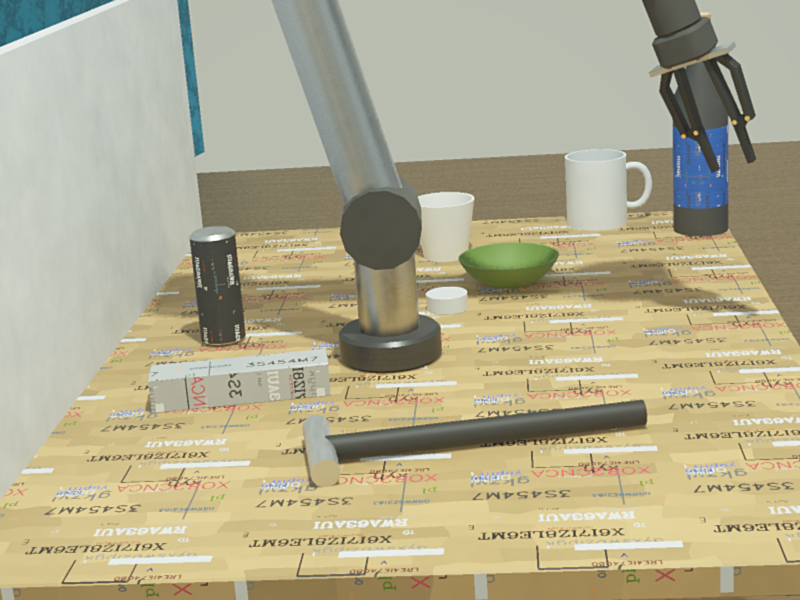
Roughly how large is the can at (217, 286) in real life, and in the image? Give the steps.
Real span ≈ 13.9 cm
Edge pixels: (211, 227), (224, 346)
Span in the image = √((224 - 211)² + (346 - 227)²) = 120 px
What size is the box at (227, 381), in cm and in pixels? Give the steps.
Real span ≈ 18.4 cm
Edge pixels: (149, 389), (328, 372)
Span in the image = √((328 - 149)² + (389 - 372)²) = 180 px
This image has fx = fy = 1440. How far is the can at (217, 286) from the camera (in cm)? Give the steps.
Depth = focal length · real span / span in the image = 1440 · 13.9 / 120 = 166.8 cm
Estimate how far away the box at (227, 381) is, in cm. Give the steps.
Depth = focal length · real span / span in the image = 1440 · 18.4 / 180 = 147.2 cm
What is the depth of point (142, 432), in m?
1.440
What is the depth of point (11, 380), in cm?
134.8
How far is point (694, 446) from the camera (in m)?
1.316
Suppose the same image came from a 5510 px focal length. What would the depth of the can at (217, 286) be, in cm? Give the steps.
Depth = focal length · real span / span in the image = 5510 · 13.9 / 120 = 638.2 cm
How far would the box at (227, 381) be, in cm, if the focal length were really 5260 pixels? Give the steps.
Depth = focal length · real span / span in the image = 5260 · 18.4 / 180 = 537.7 cm
